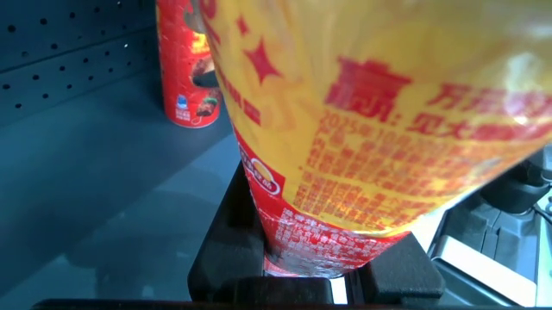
The surface at (148, 271) sits 21 cm from the camera.
Relative to the camera, the surface at (207, 212) sits at a depth of 25 cm.
The 3D distance between the surface at (83, 195) and the surface at (99, 219) comes to 3 cm.
A straight line from the surface at (480, 258) to the surface at (18, 257) would be 47 cm long.
Looking at the surface at (18, 257) and the surface at (480, 258), the camera sits closer to the surface at (18, 257).
The camera is separated from the surface at (99, 219) by 22 cm.
The depth of the surface at (40, 234) is 20 cm.
From the lens, the surface at (83, 195) is about 23 cm away.
